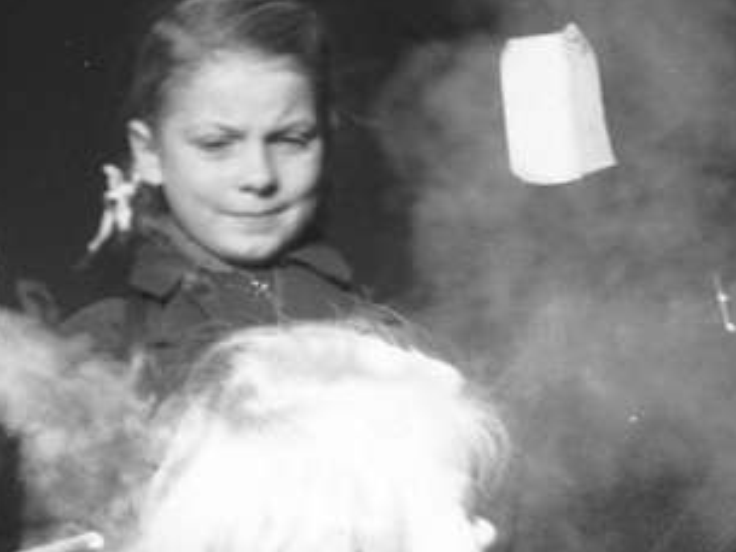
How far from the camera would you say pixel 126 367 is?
9.59 ft

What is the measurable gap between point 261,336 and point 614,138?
0.42m

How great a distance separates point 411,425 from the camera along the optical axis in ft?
9.42

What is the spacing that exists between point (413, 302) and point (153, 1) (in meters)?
0.41

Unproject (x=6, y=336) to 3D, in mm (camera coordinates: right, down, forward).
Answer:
(-361, 60, 2900)

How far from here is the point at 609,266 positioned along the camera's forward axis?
3.00 metres

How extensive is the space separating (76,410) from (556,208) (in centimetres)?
53

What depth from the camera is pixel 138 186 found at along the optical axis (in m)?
2.94

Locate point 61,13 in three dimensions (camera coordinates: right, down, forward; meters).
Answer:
(-0.31, -0.27, 2.96)

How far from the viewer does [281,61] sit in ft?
9.70

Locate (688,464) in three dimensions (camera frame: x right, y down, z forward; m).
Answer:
(0.32, 0.19, 3.00)

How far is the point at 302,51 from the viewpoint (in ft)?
9.71

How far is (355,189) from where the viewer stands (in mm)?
2953

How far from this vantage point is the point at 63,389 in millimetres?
2925

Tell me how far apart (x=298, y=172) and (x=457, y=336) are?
0.79 ft

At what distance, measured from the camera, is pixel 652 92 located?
299 centimetres

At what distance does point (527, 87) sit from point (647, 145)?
0.44 feet

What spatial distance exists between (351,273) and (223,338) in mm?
147
